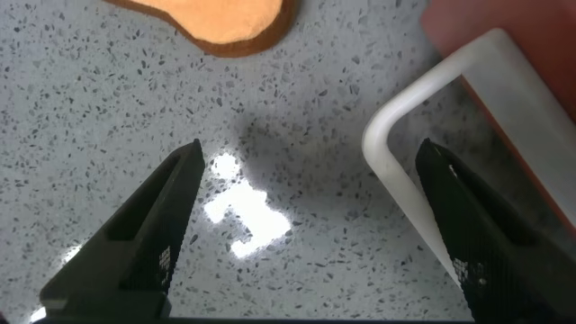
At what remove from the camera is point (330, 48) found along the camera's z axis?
0.474 ft

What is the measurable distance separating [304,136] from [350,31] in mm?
56

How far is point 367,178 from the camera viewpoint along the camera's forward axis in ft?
0.497

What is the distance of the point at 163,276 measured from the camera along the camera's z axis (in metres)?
0.087

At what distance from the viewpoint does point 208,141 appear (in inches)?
6.34

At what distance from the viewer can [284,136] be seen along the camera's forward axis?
0.155 m

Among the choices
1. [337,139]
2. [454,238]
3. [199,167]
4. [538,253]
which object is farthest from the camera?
[337,139]

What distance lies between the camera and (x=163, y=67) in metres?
0.158

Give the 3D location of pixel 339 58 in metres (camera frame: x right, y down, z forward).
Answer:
(0.027, -0.053, 0.145)

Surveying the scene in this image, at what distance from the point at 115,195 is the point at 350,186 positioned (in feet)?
0.452

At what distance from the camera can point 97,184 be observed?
0.175 meters

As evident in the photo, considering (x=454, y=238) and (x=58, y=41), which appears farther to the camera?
(x=58, y=41)

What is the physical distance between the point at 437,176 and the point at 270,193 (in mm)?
84

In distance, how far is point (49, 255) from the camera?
0.188 meters

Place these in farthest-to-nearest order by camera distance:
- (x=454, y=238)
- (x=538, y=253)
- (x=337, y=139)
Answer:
1. (x=337, y=139)
2. (x=454, y=238)
3. (x=538, y=253)

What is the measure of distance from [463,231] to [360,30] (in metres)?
0.102

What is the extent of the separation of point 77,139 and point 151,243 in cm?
13.2

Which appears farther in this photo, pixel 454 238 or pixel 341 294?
pixel 341 294

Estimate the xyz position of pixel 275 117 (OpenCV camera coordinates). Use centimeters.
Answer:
(-0.5, -2.5, 15.4)

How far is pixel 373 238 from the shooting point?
15.6 centimetres

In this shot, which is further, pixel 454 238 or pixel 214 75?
pixel 214 75

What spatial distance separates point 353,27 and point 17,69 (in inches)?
7.63

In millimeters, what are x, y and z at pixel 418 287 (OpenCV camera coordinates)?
(71, 66, 156)
